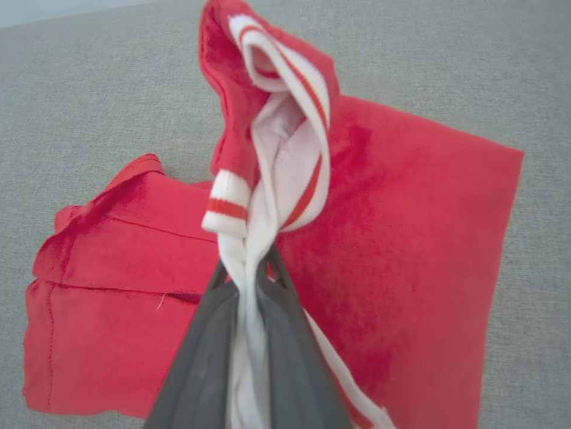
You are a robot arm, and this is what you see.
Q: Work out how far the spot at pixel column 376, row 220 is from the camera's viewpoint. I need it in centimetres. Just the number.
A: 17.4
Q: Checking: how far is the red cloth at column 383, row 249 from my camera right now in centimetres? Just the number. If it isn't there, say N/A.
A: 16.9
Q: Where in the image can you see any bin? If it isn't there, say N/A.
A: N/A
